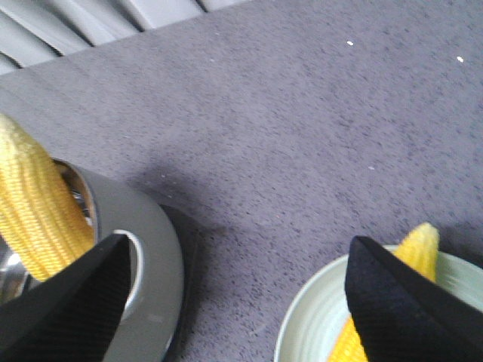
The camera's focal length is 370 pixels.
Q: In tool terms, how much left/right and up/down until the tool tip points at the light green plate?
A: right by 6.3 cm; down by 15.7 cm
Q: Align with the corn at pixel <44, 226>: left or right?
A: left
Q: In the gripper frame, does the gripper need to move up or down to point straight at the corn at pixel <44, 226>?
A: down
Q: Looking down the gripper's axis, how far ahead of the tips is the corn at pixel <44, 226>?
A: 19.7 cm
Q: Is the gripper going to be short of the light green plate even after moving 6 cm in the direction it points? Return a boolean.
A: true
